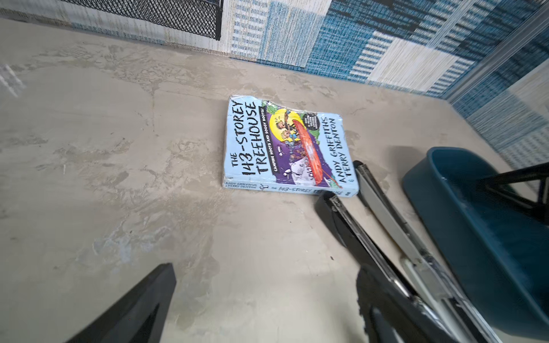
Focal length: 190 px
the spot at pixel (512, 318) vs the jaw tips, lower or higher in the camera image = Lower.
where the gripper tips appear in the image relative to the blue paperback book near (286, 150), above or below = Below.
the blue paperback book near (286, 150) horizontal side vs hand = Right.
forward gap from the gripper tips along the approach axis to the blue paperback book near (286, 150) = 0.195 m.
